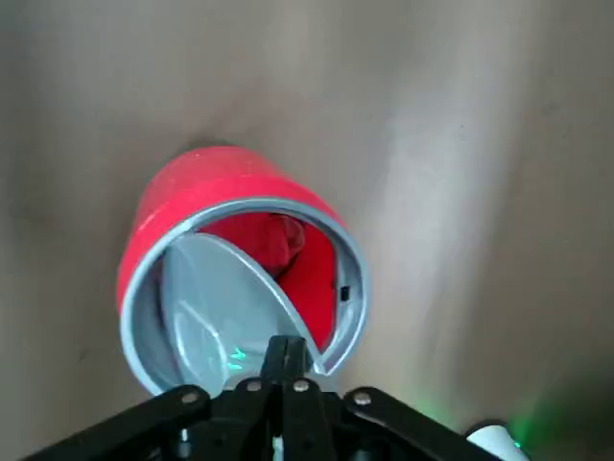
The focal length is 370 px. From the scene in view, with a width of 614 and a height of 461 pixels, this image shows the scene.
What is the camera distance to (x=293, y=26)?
393 millimetres

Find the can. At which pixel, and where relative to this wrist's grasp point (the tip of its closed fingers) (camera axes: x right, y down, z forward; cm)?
(230, 259), offset (-3.2, -3.8, 3.5)

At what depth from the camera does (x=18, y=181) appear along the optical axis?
0.359 metres

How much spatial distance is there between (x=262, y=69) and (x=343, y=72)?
0.311ft

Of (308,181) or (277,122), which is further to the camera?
(308,181)

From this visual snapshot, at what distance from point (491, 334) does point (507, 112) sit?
0.375 metres

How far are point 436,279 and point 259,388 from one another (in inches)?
19.88

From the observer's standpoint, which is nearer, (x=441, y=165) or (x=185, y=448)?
(x=185, y=448)

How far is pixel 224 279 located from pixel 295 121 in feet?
0.920

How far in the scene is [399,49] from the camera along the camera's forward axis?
0.437 m

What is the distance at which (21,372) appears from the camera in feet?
1.375

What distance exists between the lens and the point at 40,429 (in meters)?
0.448

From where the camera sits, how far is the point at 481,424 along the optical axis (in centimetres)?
73.1

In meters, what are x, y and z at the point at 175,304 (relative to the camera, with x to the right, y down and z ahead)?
(-0.078, 0.040, 0.217)

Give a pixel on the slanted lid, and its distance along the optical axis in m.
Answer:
(216, 312), 0.197 m

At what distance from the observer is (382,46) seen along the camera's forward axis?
42.9 cm

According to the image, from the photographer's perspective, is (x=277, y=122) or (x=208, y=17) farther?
(x=277, y=122)

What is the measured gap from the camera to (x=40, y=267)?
1.280ft

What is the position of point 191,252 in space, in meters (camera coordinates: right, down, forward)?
(-0.066, 0.009, 0.209)
